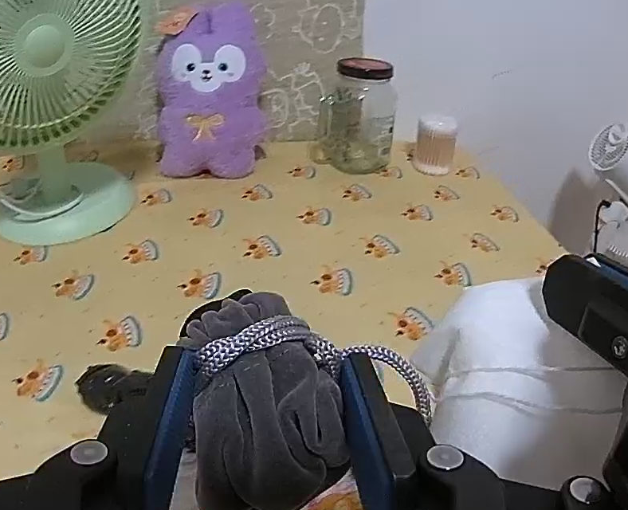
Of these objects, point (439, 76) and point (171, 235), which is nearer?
point (171, 235)

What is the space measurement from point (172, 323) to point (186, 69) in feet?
1.078

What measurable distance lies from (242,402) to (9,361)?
0.301 meters

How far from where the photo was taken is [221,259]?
454 mm

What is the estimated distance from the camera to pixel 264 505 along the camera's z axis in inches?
3.94

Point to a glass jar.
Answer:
[363,117]

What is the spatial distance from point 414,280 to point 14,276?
37.7 cm

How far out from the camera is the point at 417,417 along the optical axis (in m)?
0.096

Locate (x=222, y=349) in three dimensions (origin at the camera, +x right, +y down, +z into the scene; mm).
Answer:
(-22, 24, 119)

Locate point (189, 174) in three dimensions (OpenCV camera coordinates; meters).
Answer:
(-0.154, -0.100, 0.590)

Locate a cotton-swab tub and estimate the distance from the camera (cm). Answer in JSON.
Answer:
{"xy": [435, 145], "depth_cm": 63.2}

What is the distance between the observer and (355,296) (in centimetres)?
42.3

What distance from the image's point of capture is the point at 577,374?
113mm

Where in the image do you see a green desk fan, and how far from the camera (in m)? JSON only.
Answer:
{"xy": [29, 61], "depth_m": 0.316}

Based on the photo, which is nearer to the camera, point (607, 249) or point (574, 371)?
point (574, 371)

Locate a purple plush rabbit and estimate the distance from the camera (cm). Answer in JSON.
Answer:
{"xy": [206, 101], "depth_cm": 54.9}

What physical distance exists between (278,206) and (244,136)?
0.106 metres

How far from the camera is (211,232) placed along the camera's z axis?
0.491 meters

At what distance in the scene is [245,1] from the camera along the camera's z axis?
0.585 meters

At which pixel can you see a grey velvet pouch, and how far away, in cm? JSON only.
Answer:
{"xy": [268, 428], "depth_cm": 10.4}

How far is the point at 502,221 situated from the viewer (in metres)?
0.553

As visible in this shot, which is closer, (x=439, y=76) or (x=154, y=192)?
(x=154, y=192)
